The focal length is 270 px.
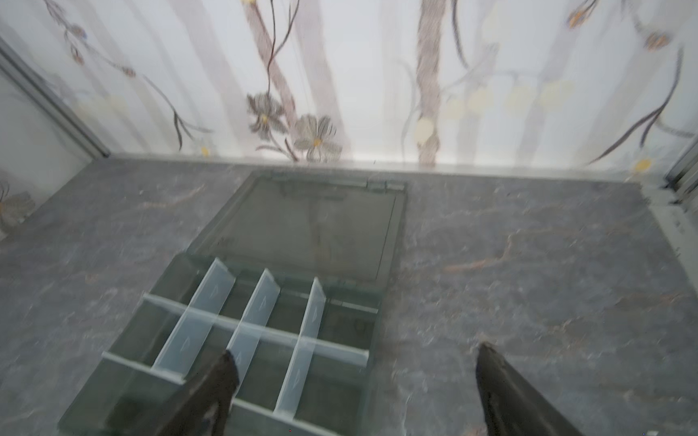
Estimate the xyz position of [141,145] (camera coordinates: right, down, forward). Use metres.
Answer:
(-0.512, -0.168, 0.680)

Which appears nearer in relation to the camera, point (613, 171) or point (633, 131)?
point (633, 131)

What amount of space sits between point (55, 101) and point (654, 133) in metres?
1.139

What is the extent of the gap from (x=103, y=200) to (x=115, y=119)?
187 millimetres

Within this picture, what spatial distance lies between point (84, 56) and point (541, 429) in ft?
2.605

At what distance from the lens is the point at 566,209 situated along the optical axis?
399mm

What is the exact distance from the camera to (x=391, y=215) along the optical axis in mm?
435

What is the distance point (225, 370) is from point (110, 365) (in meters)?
0.358

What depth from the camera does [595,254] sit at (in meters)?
0.353

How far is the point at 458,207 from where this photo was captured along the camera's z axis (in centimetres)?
43.1

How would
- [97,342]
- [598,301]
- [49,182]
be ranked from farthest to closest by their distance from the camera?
[49,182]
[97,342]
[598,301]

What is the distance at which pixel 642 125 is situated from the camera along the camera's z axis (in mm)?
393

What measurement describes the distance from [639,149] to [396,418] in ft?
1.697

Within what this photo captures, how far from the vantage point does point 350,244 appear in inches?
16.39

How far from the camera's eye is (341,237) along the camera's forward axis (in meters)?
0.427

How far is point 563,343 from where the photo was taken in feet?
0.985

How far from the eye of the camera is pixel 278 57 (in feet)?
1.468

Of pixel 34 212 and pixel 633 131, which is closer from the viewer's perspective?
pixel 633 131

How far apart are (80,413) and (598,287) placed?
0.601 meters

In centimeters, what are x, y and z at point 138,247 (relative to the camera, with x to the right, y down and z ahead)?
(-36.4, 4.8, 48.3)

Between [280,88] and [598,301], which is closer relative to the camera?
[598,301]

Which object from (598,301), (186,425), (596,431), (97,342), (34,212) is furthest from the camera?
(34,212)

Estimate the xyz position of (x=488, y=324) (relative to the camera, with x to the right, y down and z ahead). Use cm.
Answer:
(16.4, 11.7, 32.2)
